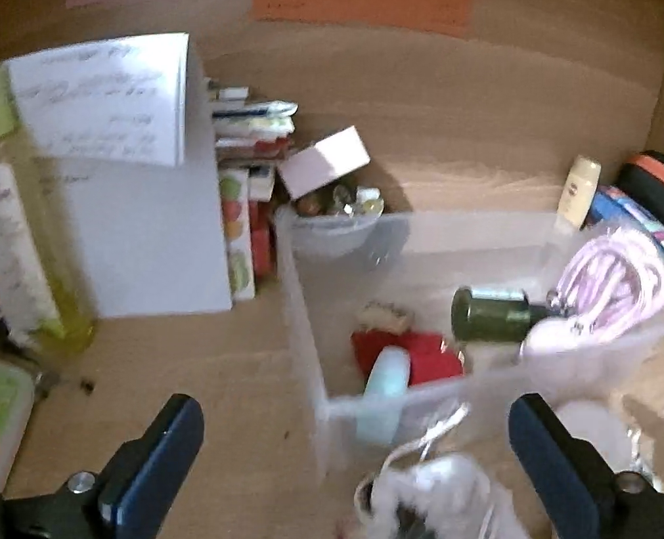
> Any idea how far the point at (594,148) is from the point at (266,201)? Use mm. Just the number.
420
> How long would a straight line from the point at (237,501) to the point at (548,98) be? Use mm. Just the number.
481
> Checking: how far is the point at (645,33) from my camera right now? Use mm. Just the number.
332
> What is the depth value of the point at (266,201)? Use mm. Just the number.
316
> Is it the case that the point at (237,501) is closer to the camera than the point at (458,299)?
yes
